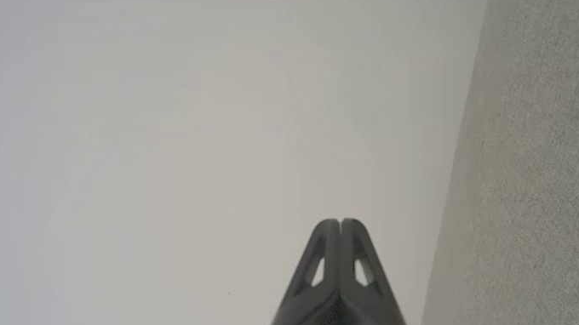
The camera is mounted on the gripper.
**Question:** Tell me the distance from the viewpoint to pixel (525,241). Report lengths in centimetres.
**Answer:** 23.9 cm

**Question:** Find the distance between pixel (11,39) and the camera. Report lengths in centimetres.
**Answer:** 60.7 cm

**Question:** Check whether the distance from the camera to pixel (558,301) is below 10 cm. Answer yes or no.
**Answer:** no

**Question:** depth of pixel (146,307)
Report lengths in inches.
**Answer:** 33.2 in

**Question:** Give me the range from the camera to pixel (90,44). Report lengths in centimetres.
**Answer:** 60.1 cm

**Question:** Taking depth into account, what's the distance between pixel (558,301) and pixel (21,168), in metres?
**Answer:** 0.768 m

